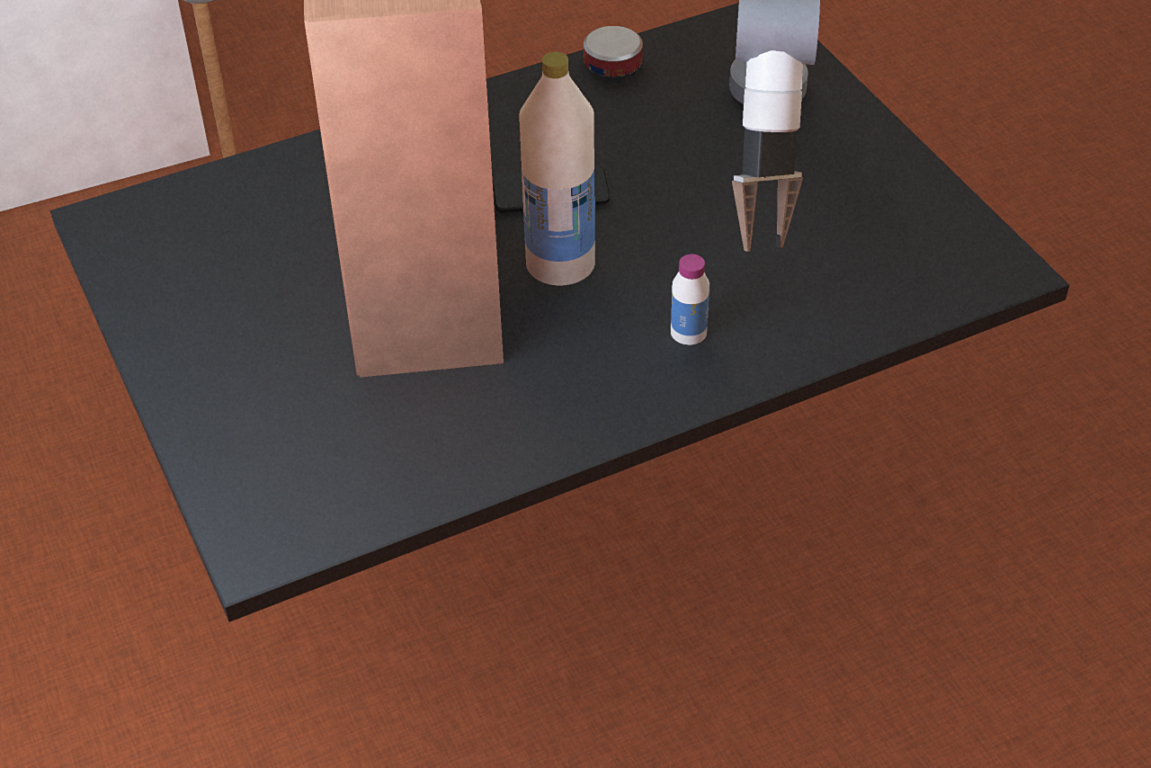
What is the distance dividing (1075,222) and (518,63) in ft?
4.07

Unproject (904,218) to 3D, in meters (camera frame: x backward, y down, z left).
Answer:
(-2.277, -0.216, -0.428)

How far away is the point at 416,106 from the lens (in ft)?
5.96

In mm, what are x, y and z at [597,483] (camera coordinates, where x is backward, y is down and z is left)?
(-2986, 170, -38)

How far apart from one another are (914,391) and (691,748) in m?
0.85

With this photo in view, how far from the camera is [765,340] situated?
2122 mm

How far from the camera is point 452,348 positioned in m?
2.07

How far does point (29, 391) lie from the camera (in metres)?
3.16

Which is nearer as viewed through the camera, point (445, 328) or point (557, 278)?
point (445, 328)

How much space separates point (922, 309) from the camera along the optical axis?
7.073 feet

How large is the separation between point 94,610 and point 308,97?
4.512ft

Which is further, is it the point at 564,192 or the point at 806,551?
the point at 806,551

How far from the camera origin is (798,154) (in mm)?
2372

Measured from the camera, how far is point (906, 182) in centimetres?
232.7

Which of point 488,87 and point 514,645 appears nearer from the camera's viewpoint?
point 488,87

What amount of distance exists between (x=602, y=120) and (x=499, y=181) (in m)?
0.20

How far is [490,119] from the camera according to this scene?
2.44 m

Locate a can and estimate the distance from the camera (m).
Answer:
[612, 51], 2.483 m
